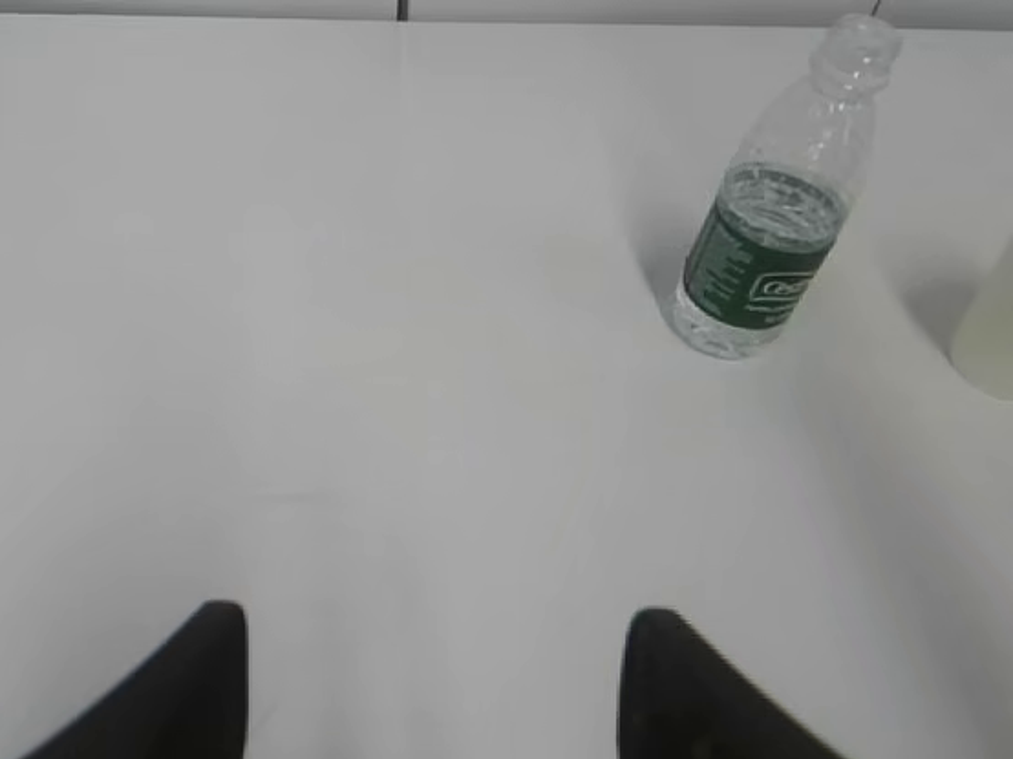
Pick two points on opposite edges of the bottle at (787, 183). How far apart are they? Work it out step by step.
Real span ≈ 5.9 cm
Edge pixels: (735, 156), (849, 217)
Span in pixels = sqrt((849 - 735)^2 + (217 - 156)^2) = 129 px
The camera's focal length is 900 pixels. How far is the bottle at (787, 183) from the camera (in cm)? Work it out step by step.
Depth = focal length * real span / span in pixels = 900 * 5.9 / 129 = 41.2 cm
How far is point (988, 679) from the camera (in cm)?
36.9
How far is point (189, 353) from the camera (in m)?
0.444
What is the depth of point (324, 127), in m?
0.575
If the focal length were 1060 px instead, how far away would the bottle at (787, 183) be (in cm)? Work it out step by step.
Depth = focal length * real span / span in pixels = 1060 * 5.9 / 129 = 48.5 cm
